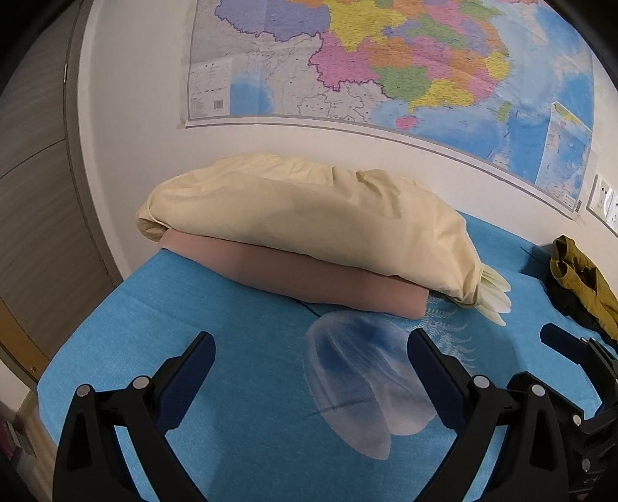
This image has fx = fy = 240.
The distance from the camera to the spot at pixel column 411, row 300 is 21.2cm.
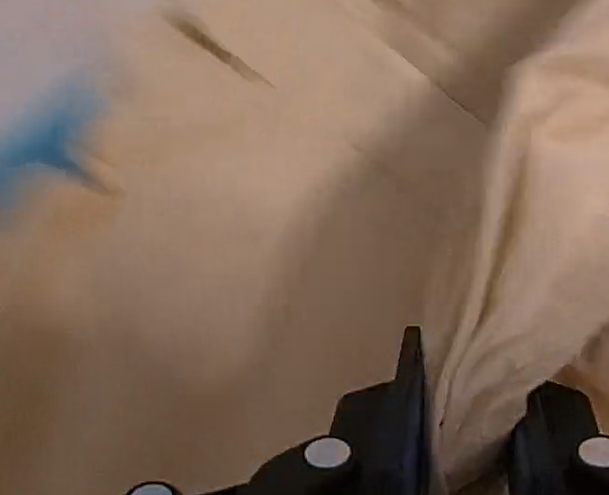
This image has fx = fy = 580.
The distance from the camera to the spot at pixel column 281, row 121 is 26.6cm.
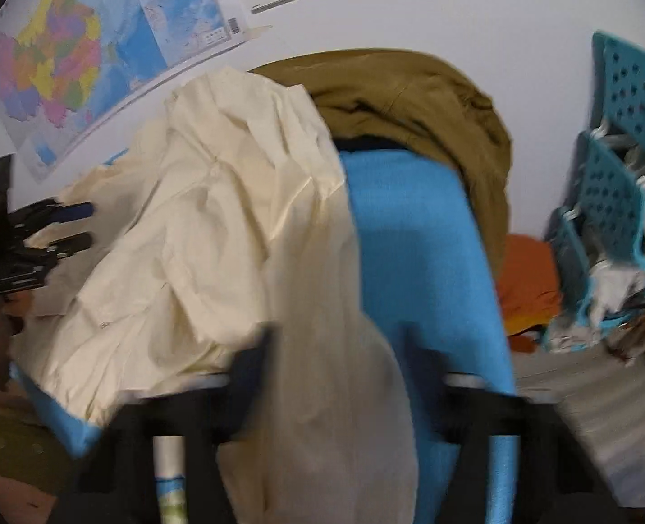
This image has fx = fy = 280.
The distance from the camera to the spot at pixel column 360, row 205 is 23.8cm.
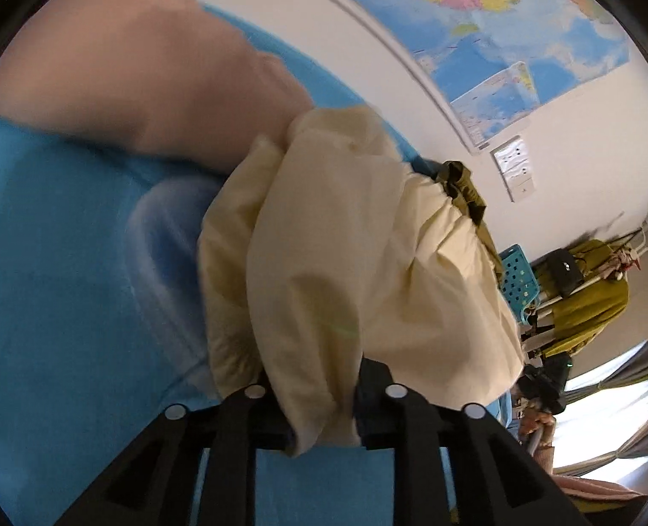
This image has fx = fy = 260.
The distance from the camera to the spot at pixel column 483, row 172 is 51.9cm.
